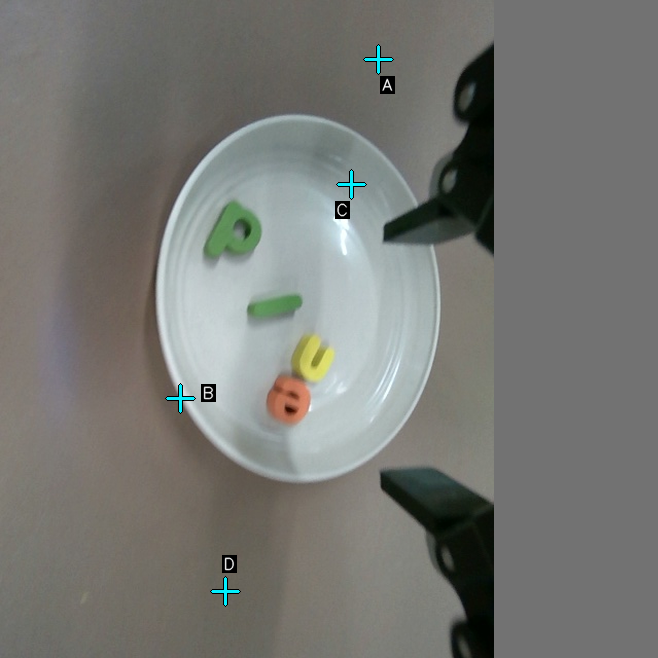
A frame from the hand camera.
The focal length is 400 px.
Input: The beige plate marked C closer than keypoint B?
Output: no
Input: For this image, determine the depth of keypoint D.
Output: Looks like 21.8 centimeters.
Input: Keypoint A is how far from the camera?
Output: About 27.7 centimeters from the camera.
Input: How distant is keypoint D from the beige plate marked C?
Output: About 25.0 centimeters, straight-line.
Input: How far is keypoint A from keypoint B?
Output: Close to 26.8 centimeters.
